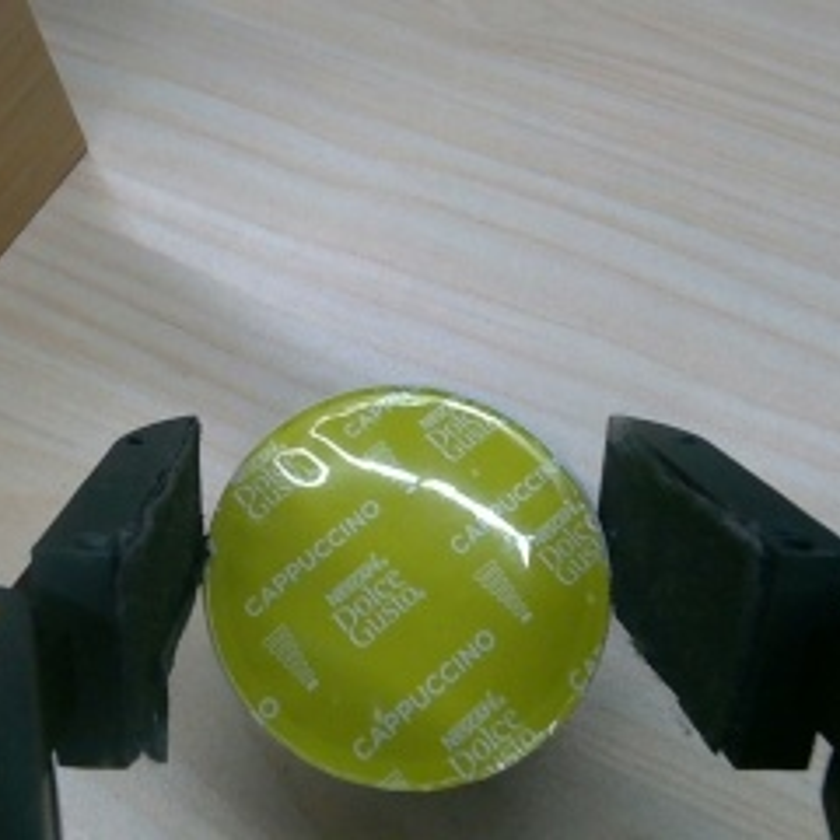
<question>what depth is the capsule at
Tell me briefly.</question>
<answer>I'd say 0.084 m.</answer>
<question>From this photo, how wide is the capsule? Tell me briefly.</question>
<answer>roughly 0.044 m</answer>
